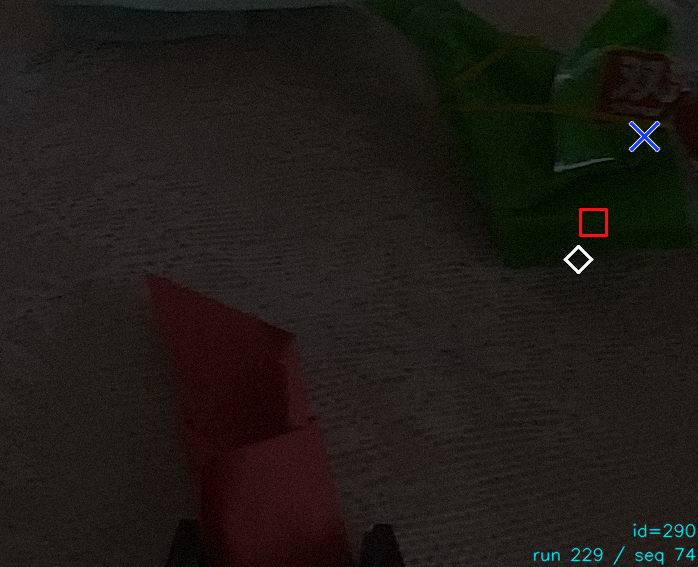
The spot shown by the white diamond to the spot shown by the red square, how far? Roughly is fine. 2 cm.
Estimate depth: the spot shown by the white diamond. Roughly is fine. 16 cm.
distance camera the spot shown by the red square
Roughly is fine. 15 cm.
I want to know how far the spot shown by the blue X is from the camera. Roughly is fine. 15 cm.
